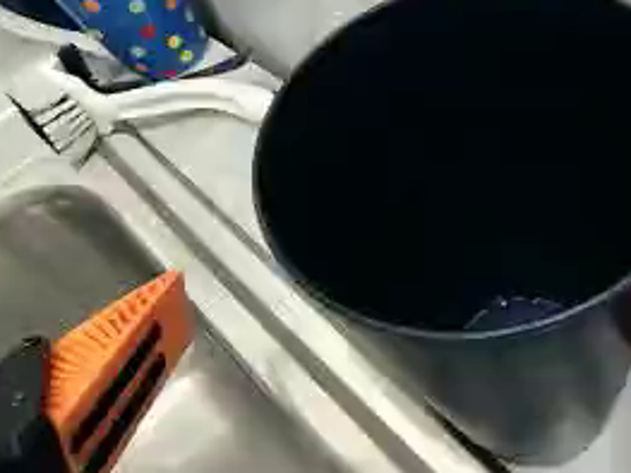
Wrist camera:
Tell me the distance between the camera and point (209, 178). [centimetres] Answer: 36.2 centimetres
Can you tell how far point (454, 63) is from the camera (centimetres)? Answer: 13.8 centimetres
What is the distance between point (557, 20) and point (454, 63), measured point to point (centimetres)? Answer: 2.9 centimetres
How far off is point (557, 20) from whoever took this picture (centimetres)? Answer: 11.7 centimetres
Can you tell how far point (315, 128) is from the camera (centimetres)? Answer: 13.3 centimetres
Is point (171, 291) less than 40 centimetres away from where the picture was taken? Write 1 for yes and 0 for no. Answer: 1
